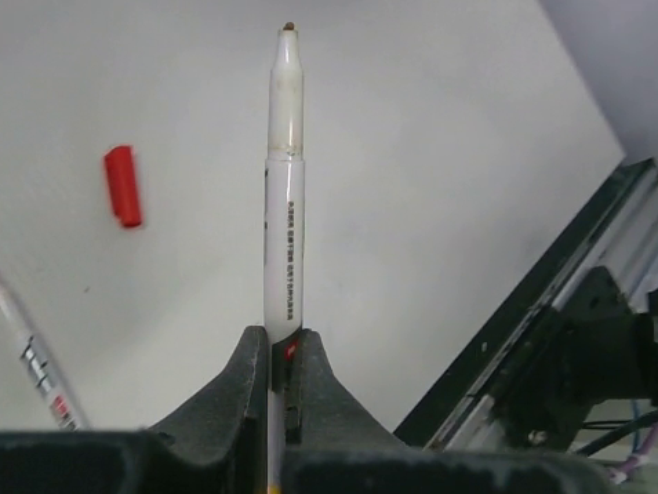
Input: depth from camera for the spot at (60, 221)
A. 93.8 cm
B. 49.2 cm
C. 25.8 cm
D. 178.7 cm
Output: C.
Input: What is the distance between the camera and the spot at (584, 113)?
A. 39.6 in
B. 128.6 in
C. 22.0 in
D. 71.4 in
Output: C.
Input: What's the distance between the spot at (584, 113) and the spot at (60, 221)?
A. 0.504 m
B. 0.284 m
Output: A.
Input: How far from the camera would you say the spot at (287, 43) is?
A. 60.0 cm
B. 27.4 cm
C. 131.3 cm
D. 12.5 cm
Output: D.
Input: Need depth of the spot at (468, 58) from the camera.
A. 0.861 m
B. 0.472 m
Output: B.
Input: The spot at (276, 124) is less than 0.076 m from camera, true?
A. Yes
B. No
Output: B.
